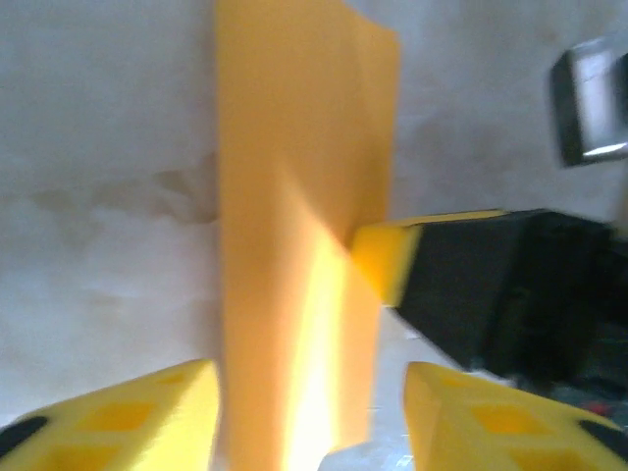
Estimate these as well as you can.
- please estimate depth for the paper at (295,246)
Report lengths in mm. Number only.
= 163
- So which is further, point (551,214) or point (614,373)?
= point (551,214)
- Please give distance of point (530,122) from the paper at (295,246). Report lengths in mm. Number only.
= 168
